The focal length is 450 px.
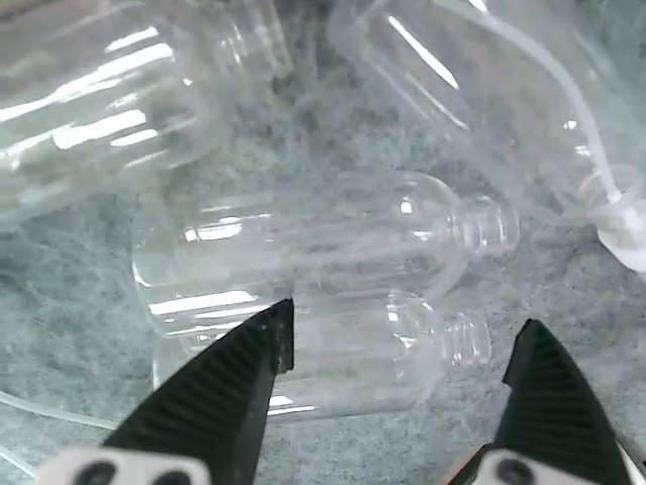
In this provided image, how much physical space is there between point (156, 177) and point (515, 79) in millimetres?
116

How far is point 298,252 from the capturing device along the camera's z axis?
0.166 m

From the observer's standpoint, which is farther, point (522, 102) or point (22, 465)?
point (22, 465)

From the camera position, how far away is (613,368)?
0.220m

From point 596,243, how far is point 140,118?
0.169 meters

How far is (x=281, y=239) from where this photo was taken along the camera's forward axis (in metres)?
0.162

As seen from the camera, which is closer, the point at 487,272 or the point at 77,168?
the point at 77,168

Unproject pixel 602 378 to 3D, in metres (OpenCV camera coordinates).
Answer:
(0.132, 0.066, 0.223)

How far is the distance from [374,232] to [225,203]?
0.176ft

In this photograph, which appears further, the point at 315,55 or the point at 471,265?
the point at 471,265

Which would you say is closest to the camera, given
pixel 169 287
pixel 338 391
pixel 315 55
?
pixel 315 55

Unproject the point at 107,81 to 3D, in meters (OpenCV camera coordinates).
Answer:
(-0.063, -0.046, 0.128)

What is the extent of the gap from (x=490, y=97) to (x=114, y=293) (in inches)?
5.74

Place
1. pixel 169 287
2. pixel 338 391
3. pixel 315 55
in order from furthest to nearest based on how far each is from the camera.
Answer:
pixel 338 391
pixel 169 287
pixel 315 55

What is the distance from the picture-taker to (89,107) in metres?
0.132

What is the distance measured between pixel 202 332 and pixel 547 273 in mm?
140

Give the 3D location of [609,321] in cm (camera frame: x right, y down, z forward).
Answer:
(12.2, 3.5, 20.2)

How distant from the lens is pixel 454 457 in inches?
9.73

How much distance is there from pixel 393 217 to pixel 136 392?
5.19 inches

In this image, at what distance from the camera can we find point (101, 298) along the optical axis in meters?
0.168

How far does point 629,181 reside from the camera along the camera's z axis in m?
0.163

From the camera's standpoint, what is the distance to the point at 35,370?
18.3cm

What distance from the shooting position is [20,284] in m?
0.161
